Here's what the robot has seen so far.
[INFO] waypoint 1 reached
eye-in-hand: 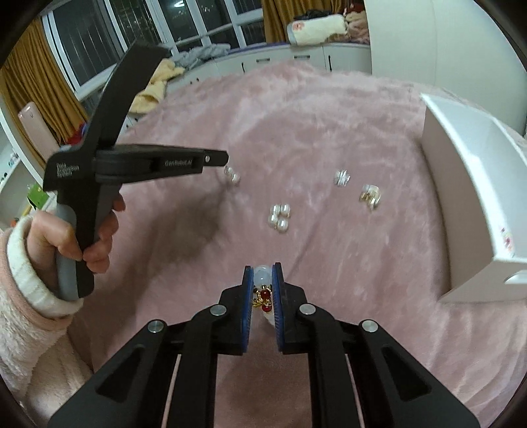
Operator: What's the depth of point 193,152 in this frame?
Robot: Roughly 132 millimeters.
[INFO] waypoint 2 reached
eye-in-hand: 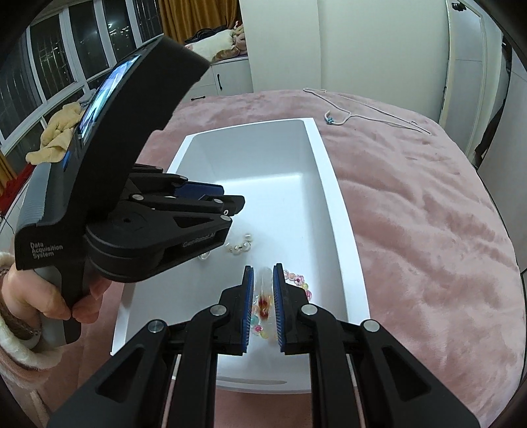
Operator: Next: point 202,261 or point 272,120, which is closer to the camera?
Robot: Point 202,261 is the nearer one.
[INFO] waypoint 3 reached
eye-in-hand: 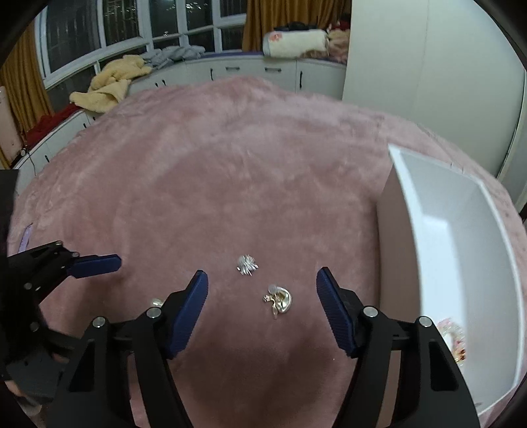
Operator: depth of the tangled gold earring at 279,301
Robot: Its depth is about 181 millimeters.
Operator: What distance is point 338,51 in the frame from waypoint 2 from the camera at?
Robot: That's 733 millimeters.
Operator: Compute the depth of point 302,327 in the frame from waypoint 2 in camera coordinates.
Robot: It's 71 millimeters away.
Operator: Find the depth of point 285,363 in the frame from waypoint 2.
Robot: 164 millimeters, roughly.
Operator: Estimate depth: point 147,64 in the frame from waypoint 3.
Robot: Somewhere near 1247 millimeters.
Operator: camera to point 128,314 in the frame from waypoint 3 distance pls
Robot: It's about 156 millimeters away.
